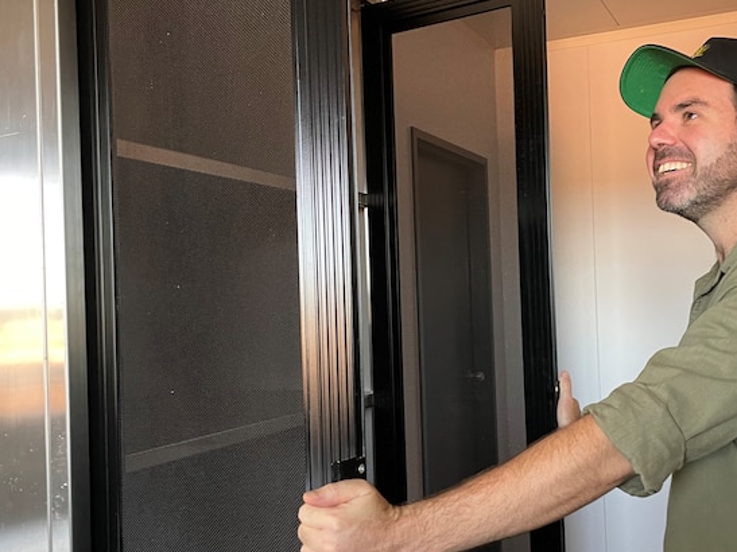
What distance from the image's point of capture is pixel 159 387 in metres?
1.15

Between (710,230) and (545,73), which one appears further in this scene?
(545,73)

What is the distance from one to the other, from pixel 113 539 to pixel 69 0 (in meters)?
0.82

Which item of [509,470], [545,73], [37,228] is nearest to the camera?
[509,470]

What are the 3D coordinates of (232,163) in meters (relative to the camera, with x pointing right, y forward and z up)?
(-0.18, 1.08, 0.15)

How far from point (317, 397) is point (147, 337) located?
0.35m

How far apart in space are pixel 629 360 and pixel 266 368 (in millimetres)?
2998

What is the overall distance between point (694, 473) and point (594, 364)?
284 centimetres

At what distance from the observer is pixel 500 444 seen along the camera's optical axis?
2209 millimetres

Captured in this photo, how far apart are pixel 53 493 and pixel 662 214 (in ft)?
10.3

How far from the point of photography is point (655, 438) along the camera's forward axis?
76 centimetres

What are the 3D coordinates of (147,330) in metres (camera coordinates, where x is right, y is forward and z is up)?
(-0.32, 1.16, -0.08)

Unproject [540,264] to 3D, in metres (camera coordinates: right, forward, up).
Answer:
(0.48, 2.08, 0.03)

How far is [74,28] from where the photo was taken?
122 centimetres

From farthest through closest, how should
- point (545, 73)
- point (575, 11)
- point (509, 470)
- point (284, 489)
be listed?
point (575, 11), point (545, 73), point (284, 489), point (509, 470)

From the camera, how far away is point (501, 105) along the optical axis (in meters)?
2.16

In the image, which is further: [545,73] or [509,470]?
[545,73]

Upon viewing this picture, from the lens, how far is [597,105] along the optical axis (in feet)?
12.4

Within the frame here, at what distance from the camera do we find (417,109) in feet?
7.81

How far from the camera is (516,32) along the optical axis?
2.09 meters

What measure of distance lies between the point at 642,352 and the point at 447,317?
5.65 ft

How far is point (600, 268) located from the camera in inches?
148
